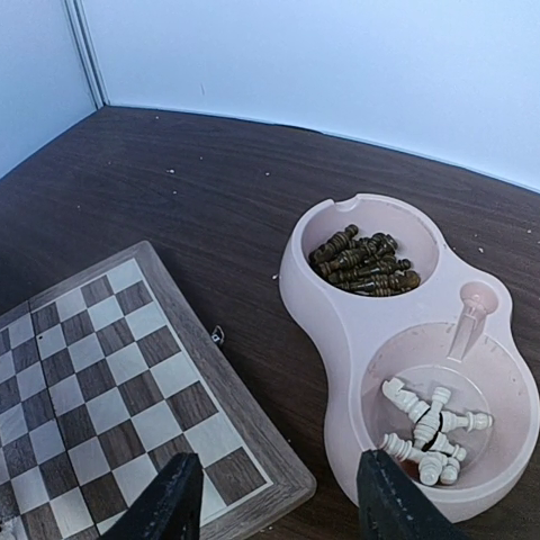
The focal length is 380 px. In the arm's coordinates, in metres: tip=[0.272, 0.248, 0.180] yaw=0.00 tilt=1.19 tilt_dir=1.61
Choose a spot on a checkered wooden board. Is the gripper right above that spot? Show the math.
Checkered wooden board: at (105, 383)
Going straight down, the gripper lands at: (303, 527)
Offset right in the picture: about -0.150 m
Offset up in the picture: about 0.098 m
Picture right, in the arm's axes = (cos(yaw), sin(yaw)) = (cos(0.00), sin(0.00)) = (1.000, 0.000)
Picture up, in the arm's axes = (-sin(yaw), cos(yaw)) = (0.000, 1.000)
Move = offset right * picture right + offset up * picture up = -0.150 * (1.000, 0.000) + 0.098 * (0.000, 1.000) = (-0.150, 0.098) m
New position = tip + move = (0.272, 0.248) + (-0.150, 0.098) = (0.122, 0.346) m
Length of the move = sqrt((-0.150)^2 + 0.098^2) = 0.179 m
Lined up (within 0.02 m)? 0.179 >= 0.02, so no
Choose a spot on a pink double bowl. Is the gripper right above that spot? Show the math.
Pink double bowl: at (440, 334)
Going straight down, the gripper lands at: (303, 527)
Offset right in the picture: about 0.108 m
Offset up in the picture: about 0.121 m
Picture right, in the arm's axes = (cos(yaw), sin(yaw)) = (cos(0.00), sin(0.00)) = (1.000, 0.000)
Picture up, in the arm's axes = (-sin(yaw), cos(yaw)) = (0.000, 1.000)
Move = offset right * picture right + offset up * picture up = 0.108 * (1.000, 0.000) + 0.121 * (0.000, 1.000) = (0.108, 0.121) m
New position = tip + move = (0.272, 0.248) + (0.108, 0.121) = (0.380, 0.369) m
Length of the move = sqrt(0.108^2 + 0.121^2) = 0.162 m
Lined up (within 0.02 m)? 0.162 >= 0.02, so no
